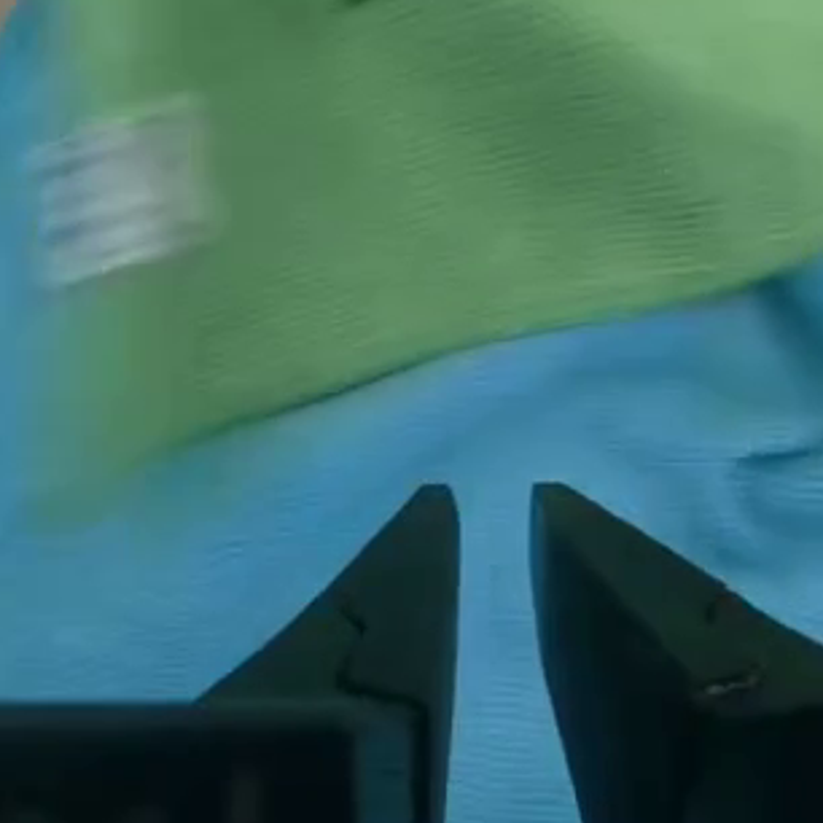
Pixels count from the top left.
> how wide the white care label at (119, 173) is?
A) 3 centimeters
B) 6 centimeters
A) 3 centimeters
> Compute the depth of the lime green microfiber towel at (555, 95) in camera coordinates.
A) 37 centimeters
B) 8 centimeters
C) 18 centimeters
C) 18 centimeters
